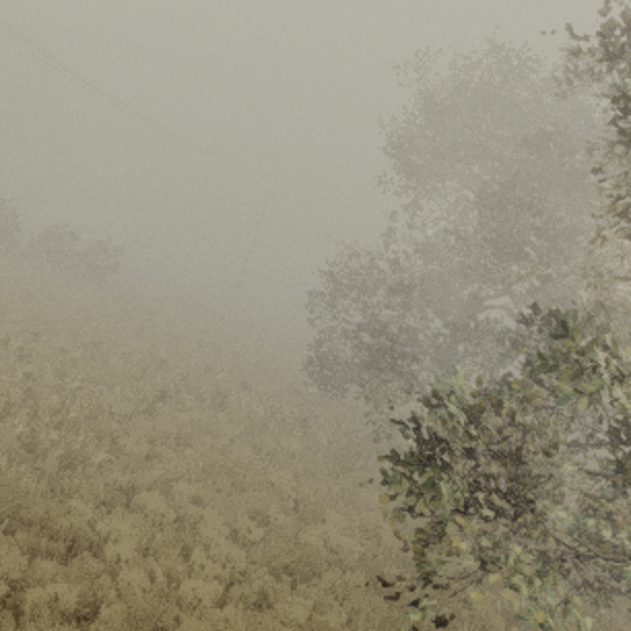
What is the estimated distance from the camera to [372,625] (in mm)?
10599

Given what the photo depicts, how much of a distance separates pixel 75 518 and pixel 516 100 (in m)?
17.6

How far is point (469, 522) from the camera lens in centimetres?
861

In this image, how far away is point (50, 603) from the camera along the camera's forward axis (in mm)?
8019

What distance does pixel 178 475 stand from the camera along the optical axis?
13.4 m

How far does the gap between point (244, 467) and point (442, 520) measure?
25.7 feet

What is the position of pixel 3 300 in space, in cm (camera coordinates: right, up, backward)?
(-1071, 60, -2210)

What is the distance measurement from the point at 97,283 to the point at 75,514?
29.6m

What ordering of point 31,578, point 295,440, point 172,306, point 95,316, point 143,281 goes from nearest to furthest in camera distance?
point 31,578
point 295,440
point 95,316
point 172,306
point 143,281

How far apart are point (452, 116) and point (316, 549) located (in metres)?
16.1

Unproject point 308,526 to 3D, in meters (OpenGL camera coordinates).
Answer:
(-0.20, -3.87, -13.39)

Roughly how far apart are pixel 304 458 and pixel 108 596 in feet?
31.8

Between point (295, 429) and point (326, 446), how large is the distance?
1.10m

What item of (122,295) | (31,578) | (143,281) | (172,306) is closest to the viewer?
(31,578)

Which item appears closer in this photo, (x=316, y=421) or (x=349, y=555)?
(x=349, y=555)

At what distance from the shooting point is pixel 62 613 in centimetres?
869

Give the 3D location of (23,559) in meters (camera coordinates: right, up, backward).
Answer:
(-3.54, -2.87, -8.34)

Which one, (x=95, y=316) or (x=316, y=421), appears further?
(x=95, y=316)

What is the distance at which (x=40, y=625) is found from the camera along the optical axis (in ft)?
24.9

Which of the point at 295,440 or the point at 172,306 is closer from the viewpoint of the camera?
the point at 295,440
